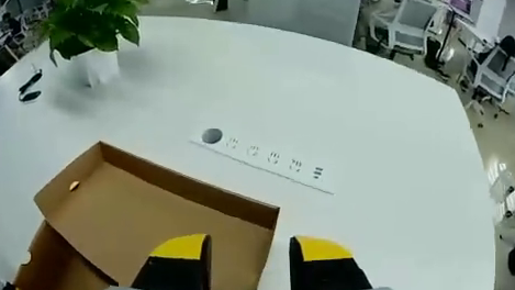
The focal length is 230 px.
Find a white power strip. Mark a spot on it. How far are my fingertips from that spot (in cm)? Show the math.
Where the fingertips would meet: pixel (261, 226), depth ~ 12.8 cm
White power strip: pixel (293, 166), depth ~ 40.1 cm
Ahead = object depth - fingertip depth = 40.1 - 12.8 = 27.3 cm
Right of the fingertips ~ 7.9 cm
Down from the fingertips ~ 0.5 cm
Distance = sqrt(ahead**2 + right**2 + down**2) = sqrt(27.3**2 + 7.9**2 + 0.5**2) = 28.4 cm
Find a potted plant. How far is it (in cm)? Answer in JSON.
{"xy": [90, 15], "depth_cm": 43.8}
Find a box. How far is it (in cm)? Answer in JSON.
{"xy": [130, 204], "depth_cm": 27.7}
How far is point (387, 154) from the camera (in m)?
0.41
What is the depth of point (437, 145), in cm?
42.1
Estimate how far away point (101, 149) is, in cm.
32.4
